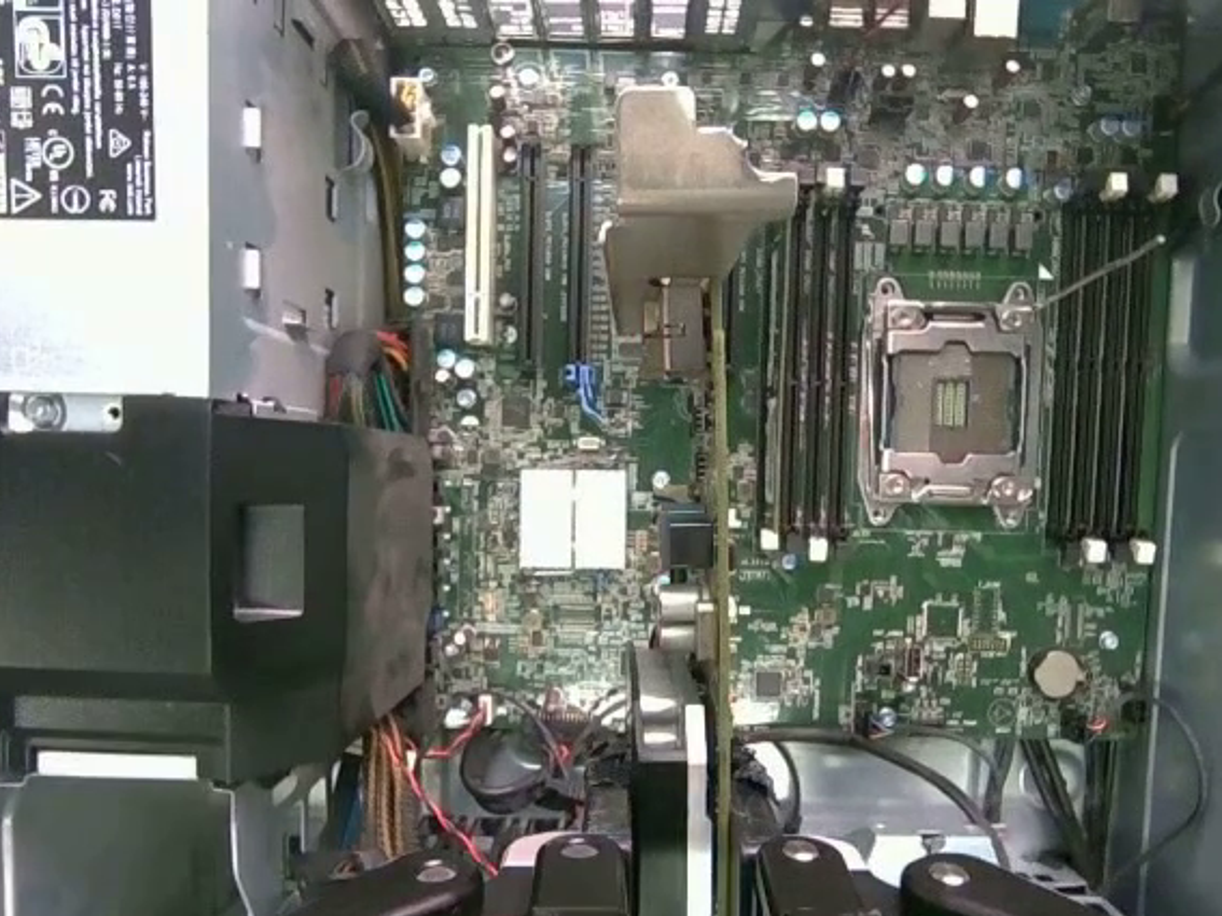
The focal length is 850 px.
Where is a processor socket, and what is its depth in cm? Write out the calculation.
Location: (949, 414)
Edge pixels: (947, 503), (953, 303)
Apparent span = √((953 - 947)² + (503 - 303)²) = 200 px
Real span ≈ 8.3 cm
Depth = focal length × real span / apparent span = 850 × 8.3 / 200 = 35.3 cm
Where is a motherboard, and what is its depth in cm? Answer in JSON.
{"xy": [940, 473], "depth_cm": 35.5}
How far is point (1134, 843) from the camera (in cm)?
36.7
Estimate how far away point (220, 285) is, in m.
0.218
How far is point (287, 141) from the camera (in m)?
0.257
